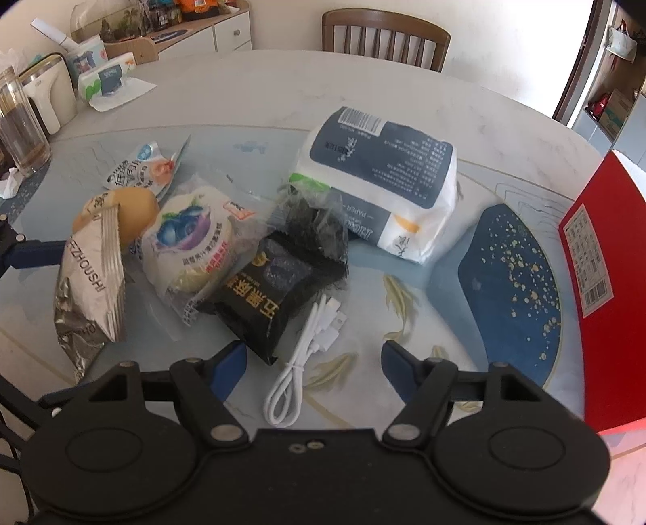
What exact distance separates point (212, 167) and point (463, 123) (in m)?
0.31

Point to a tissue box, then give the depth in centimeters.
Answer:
(105, 81), 33.5 centimeters

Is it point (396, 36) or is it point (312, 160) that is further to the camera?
point (396, 36)

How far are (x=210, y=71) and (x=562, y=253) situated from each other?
550mm

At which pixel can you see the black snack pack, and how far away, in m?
(274, 299), 0.151 m

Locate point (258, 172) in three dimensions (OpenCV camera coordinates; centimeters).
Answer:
(-5.0, -9.0, 24.7)

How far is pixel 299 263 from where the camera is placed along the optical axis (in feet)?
0.54

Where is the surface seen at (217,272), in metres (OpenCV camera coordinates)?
(-0.057, -0.002, 0.165)

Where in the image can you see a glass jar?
(20,125)

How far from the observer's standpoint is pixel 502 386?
74mm

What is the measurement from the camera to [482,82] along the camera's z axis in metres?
0.86

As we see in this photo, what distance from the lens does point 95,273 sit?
133mm

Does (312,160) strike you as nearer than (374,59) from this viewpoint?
Yes

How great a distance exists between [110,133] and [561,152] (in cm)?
66.0

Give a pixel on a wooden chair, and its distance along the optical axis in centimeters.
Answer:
[385, 22], 73.3 centimeters

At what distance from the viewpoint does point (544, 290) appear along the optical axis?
0.627ft

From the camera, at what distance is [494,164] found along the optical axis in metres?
0.27

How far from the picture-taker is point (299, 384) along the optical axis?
14.9 centimetres

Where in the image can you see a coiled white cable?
(298, 369)

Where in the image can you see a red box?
(597, 263)

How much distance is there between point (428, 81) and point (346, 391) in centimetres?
47.0

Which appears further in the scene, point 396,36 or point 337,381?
point 396,36

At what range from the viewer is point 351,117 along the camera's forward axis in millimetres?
181
